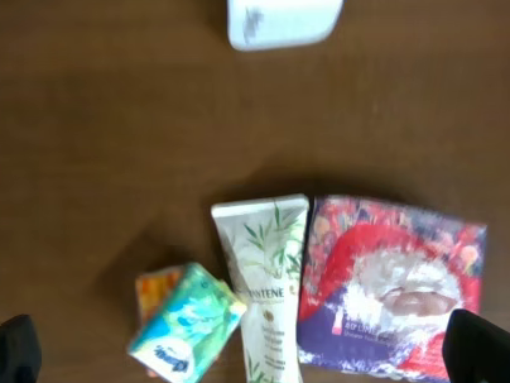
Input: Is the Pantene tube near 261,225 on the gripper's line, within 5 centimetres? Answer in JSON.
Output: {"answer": false}
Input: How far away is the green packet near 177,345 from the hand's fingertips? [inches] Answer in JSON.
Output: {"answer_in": 8.4}
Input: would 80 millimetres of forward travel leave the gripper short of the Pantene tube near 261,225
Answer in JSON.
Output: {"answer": true}
